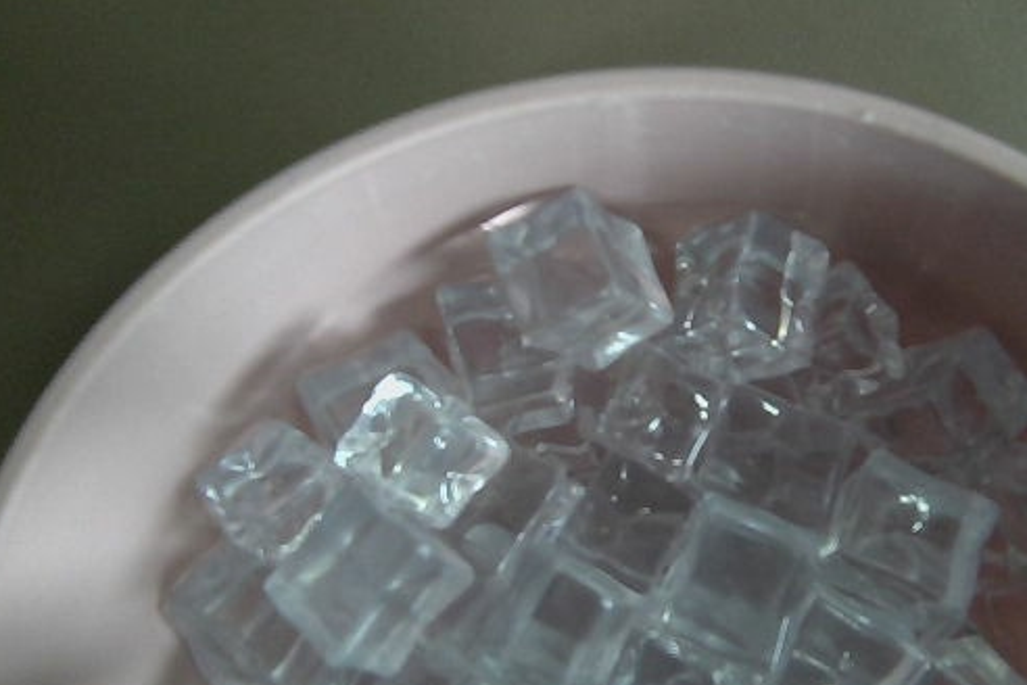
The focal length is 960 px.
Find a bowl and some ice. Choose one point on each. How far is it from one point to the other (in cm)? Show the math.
Bowl: pixel (969, 232), depth ≈ 14.4 cm
Ice: pixel (575, 268), depth ≈ 15.7 cm
Offset across the image ≈ 6.0 cm
Depth offset = 15.7 - 14.4 = 1.3 cm
Distance = √(offset across the image² + depth offset²) = √(6.0² + 1.3²) = 6.1 cm
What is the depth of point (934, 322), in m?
0.175
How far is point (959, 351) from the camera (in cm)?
17.3
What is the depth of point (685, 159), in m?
0.143
